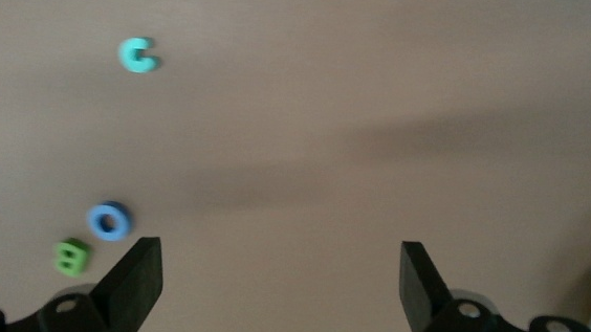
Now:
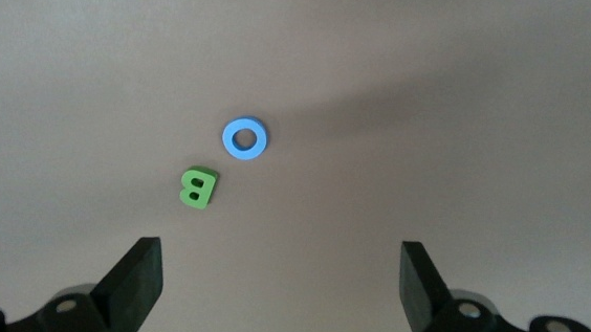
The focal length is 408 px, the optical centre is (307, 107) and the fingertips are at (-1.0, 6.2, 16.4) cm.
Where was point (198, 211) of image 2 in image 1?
[73, 278]
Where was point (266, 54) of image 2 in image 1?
[125, 152]
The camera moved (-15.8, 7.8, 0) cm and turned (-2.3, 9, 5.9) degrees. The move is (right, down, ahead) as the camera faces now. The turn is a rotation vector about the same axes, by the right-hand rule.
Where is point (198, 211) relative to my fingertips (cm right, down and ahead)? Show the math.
Match in image 1: (73, 278)
Lens distortion: small
Corrected for the turn = (73, 278) rotated by (2.3, -9, -5.9) degrees = (5, 305)
Parallax in x = 5 - 198 = -193 px
Pixels from centre = 5 - 307 = -302 px
Depth = (focal length * move right - pixels from centre * move ahead) / parallax = (408 * (-15.8) - (-302) * 0) / (-193) = (-6446.4 - 0) / (-193) = -6446.4 / (-193) = 33.4 cm
Right of the camera = (x - centre x) * depth / focal length = (198 - 307) * 33.4 / 408 = -8.9 cm
Down from the camera = (y - centre y) * depth / focal length = (211 - 107) * 33.4 / 408 = 8.5 cm
From the fingertips = (right, down, depth) - fingertips = (-8.9, 8.5, 33.4) - (-1.0, 6.2, 16.4) = (-7.9, 2.3, 17.0) cm
Between the fingers? no
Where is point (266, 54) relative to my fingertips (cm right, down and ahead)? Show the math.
Match in image 1: (125, 152)
Lens distortion: small
Corrected for the turn = (125, 152) rotated by (2.3, -9, -5.9) degrees = (48, 162)
Parallax in x = 48 - 266 = -218 px
Pixels from centre = 48 - 307 = -259 px
Depth = (focal length * move right - pixels from centre * move ahead) / parallax = (408 * (-15.8) - (-259) * 0) / (-218) = (-6446.4 - 0) / (-218) = -6446.4 / (-218) = 29.6 cm
Right of the camera = (x - centre x) * depth / focal length = (266 - 307) * 29.6 / 408 = -3.0 cm
Down from the camera = (y - centre y) * depth / focal length = (54 - 107) * 29.6 / 408 = -3.8 cm
From the fingertips = (right, down, depth) - fingertips = (-3.0, -3.8, 29.6) - (-1.0, 6.2, 16.4) = (-2.0, -10.0, 13.2) cm
Between the fingers? no
